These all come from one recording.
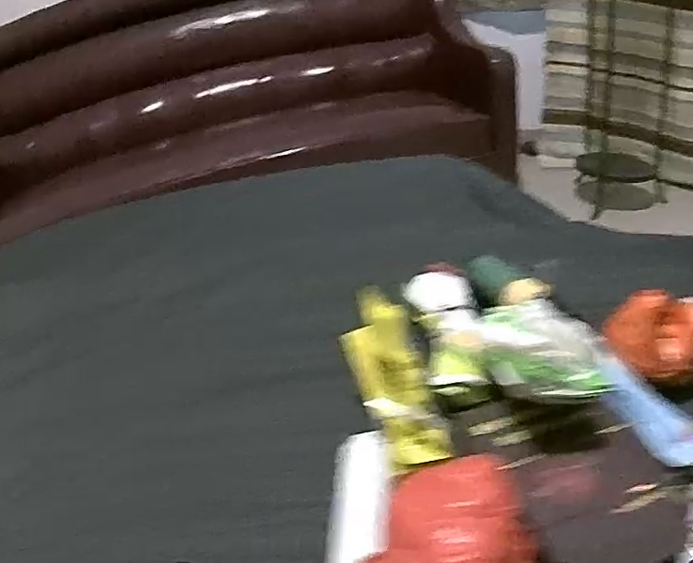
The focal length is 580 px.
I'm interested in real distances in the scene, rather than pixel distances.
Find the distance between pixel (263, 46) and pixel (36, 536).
77.3 inches

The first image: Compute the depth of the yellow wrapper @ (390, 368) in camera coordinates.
8.1 inches

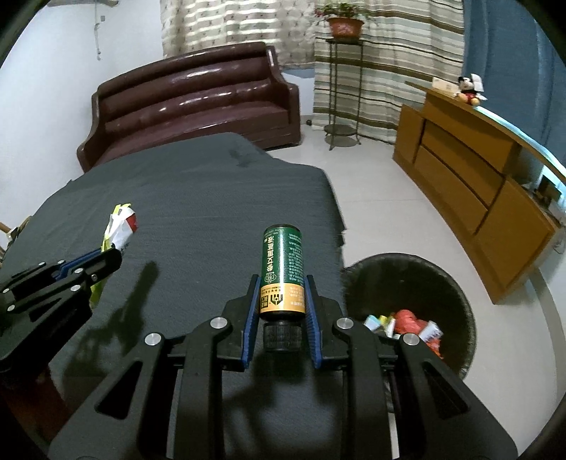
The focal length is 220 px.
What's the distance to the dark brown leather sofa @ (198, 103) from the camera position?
59.4 inches

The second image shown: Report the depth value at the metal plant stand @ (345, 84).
58.5 inches

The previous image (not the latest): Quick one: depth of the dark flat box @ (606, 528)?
4.8 inches

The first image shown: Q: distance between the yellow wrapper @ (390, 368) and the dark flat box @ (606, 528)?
4.0 inches

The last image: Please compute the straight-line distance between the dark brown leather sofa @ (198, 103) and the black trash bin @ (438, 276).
76.0 inches

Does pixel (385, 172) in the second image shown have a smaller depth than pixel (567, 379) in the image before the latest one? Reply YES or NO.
NO

